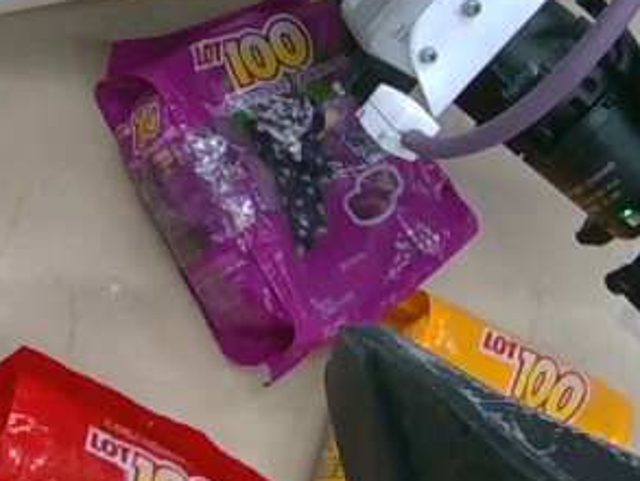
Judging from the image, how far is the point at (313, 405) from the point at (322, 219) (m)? The distance is about 0.097 m.
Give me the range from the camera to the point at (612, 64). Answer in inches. 15.0 in or so.
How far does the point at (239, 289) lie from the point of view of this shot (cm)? 42.3 cm, roughly.
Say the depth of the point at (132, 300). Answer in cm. Roughly 44.4 cm.
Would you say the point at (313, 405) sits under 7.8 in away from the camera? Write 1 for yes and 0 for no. 0
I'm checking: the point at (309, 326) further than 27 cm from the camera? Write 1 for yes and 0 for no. 1
